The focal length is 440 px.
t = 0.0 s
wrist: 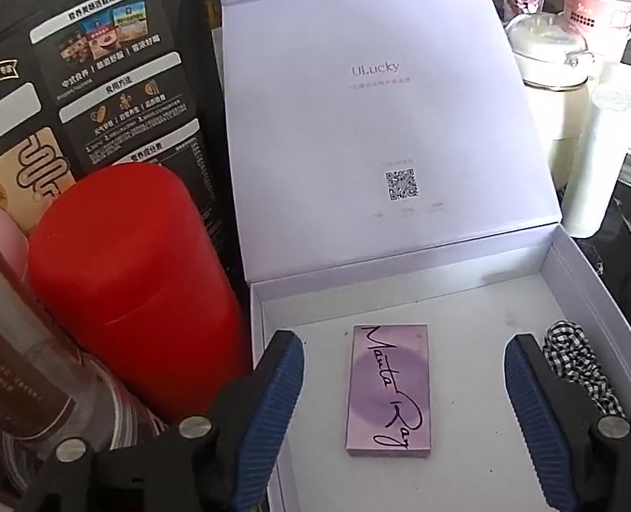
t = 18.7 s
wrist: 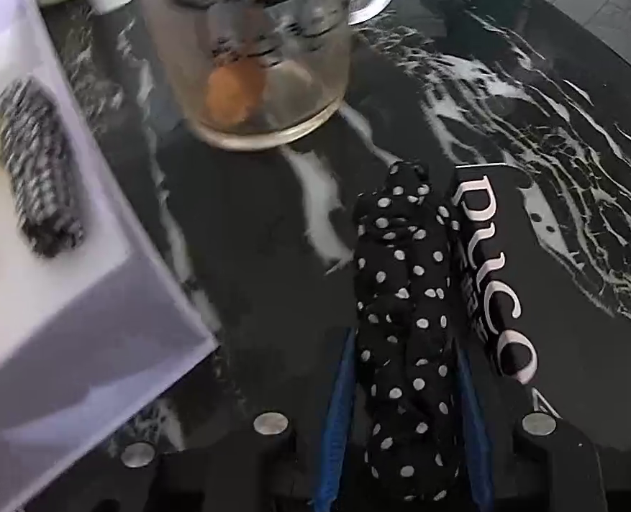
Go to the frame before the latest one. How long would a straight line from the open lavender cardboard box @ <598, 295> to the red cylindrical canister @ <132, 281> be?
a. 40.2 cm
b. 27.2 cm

b

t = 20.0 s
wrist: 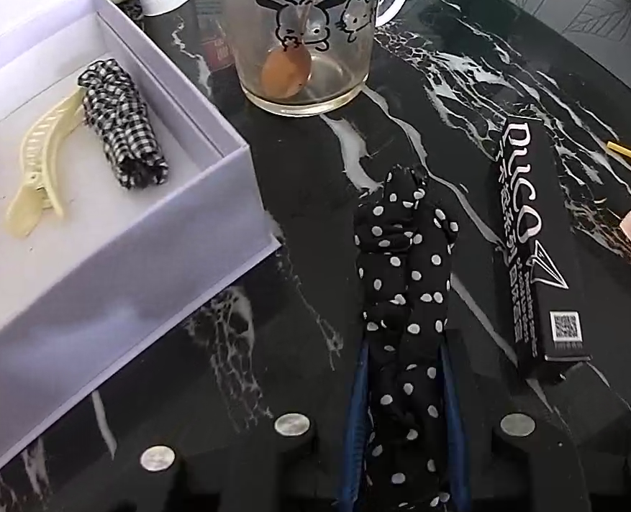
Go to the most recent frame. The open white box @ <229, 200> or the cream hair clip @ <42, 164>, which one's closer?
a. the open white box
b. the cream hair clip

a

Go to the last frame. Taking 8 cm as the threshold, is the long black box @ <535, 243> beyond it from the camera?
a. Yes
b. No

a

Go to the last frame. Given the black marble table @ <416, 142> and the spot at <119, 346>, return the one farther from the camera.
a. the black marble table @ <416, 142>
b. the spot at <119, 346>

a

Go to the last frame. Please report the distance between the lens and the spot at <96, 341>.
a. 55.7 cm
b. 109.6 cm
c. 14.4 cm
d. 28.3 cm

c

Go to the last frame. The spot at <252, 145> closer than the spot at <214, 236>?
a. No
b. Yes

a

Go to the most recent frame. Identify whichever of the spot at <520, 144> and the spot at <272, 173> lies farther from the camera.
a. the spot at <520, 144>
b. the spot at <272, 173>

b

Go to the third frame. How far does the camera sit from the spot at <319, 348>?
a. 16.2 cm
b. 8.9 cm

a

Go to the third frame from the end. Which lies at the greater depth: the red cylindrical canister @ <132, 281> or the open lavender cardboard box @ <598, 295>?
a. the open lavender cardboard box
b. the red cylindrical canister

a

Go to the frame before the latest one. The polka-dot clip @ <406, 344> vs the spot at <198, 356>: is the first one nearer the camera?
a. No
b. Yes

b

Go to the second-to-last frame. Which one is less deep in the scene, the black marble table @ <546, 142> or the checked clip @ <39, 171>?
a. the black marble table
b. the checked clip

b

